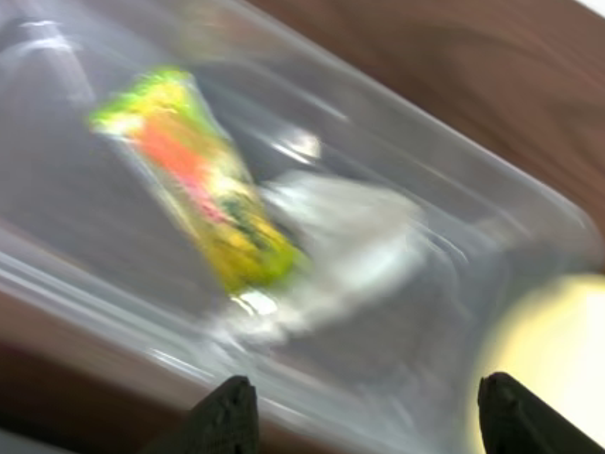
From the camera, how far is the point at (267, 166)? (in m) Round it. Depth: 0.28 m.
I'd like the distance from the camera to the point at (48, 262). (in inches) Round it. That's 10 in.
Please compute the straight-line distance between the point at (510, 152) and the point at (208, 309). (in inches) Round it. Looks like 9 in.
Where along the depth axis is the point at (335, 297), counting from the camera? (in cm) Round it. That's 25 cm.
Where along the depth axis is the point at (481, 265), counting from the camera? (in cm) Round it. Maybe 28 cm.
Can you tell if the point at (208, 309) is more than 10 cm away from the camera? yes
